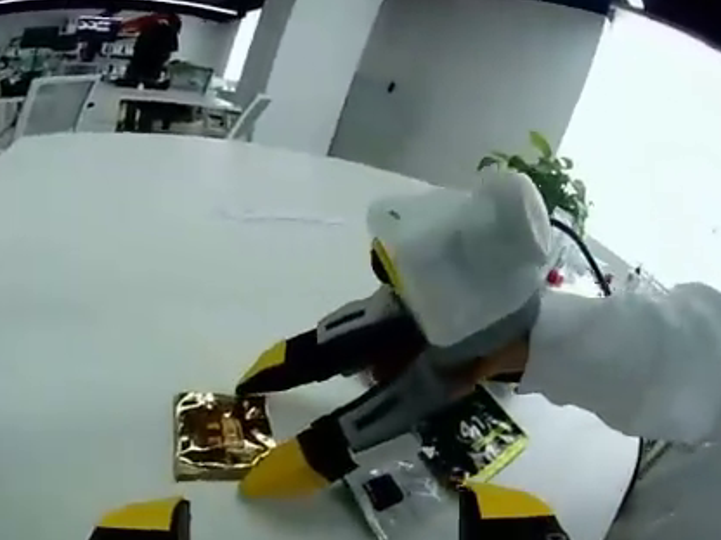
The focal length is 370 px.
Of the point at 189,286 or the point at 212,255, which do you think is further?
the point at 212,255

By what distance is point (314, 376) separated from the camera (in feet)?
0.725

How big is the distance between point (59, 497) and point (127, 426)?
0.066 metres

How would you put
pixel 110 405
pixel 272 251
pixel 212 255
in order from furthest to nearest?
pixel 272 251
pixel 212 255
pixel 110 405

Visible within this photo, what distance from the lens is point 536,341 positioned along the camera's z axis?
0.170 meters

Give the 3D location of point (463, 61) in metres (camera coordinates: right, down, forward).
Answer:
(0.927, -1.851, 2.771)

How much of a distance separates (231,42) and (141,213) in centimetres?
563.0

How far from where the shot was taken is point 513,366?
0.569 ft

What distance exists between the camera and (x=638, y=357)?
0.150m

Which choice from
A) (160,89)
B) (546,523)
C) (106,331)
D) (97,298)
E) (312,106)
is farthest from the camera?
(312,106)

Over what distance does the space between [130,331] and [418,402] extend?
0.221 m

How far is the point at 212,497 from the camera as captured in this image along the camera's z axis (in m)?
0.160

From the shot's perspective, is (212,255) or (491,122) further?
(491,122)

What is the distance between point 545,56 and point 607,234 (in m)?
1.439

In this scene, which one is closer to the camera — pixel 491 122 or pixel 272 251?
pixel 272 251

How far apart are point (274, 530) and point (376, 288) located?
32.6 cm

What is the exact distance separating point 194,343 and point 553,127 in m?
2.812

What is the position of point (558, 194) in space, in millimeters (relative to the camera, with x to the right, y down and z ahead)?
(587, -240, 965)

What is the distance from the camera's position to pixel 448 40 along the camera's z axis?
2855mm

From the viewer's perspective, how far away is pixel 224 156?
796mm

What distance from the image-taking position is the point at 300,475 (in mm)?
159

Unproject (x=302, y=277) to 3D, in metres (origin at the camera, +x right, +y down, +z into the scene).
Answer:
(-0.065, 0.008, 0.411)

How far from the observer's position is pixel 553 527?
7.1 centimetres
